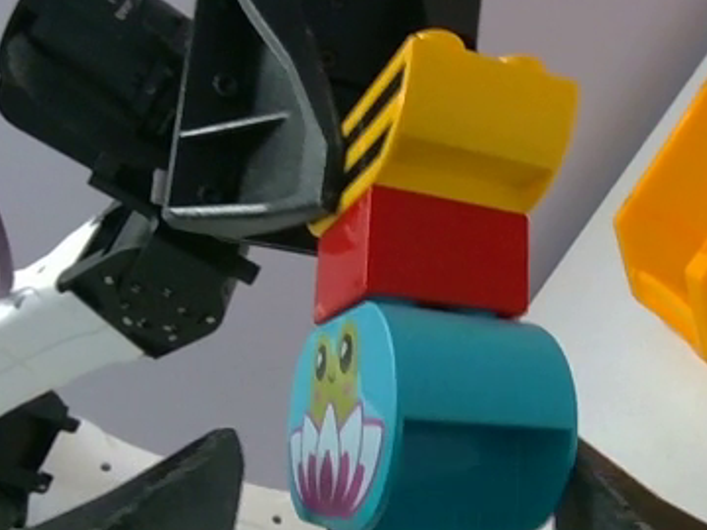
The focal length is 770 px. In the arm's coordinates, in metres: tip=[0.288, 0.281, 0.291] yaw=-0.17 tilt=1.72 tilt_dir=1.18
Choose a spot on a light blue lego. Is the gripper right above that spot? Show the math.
Light blue lego: pixel (433, 419)
Going straight down, the gripper lands at: (392, 446)
Gap right in the image ≈ 0.029 m
Gap up in the image ≈ -0.025 m (as if seen from straight overhead; perspective puts the point's pixel above the landing spot)
Image right, in the arm's axes = (cos(yaw), sin(yaw)) = (cos(-0.17), sin(-0.17)) = (0.986, -0.169)
Image up, in the arm's axes = (-sin(yaw), cos(yaw)) = (0.169, 0.986)
Move = gap right × image right + gap up × image up = 0.029 × (0.986, -0.169) + (-0.025) × (0.169, 0.986) = (0.024, -0.030) m
Goal = tip + move = (0.288, 0.281) + (0.024, -0.030) = (0.312, 0.251) m
Length of the move = √(0.024² + (-0.030)²) = 0.038 m
Lined up (within 0.02 m)? 0.038 ≥ 0.02, so no
